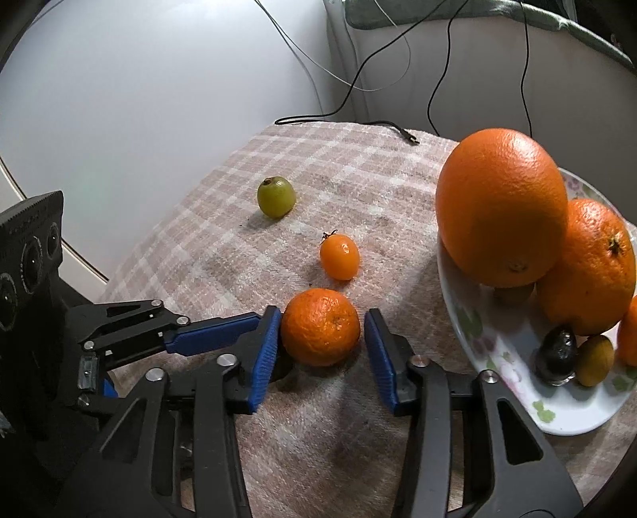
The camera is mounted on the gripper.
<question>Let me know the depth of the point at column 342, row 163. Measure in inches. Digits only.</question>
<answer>9.1</answer>
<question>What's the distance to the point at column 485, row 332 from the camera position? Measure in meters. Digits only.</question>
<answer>0.088</answer>
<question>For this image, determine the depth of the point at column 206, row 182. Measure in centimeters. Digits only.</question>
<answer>29.5</answer>
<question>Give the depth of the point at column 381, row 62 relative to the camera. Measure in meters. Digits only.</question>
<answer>0.390</answer>
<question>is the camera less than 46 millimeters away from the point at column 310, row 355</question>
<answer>No.</answer>
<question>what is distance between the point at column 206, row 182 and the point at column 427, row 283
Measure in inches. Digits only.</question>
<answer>11.5</answer>
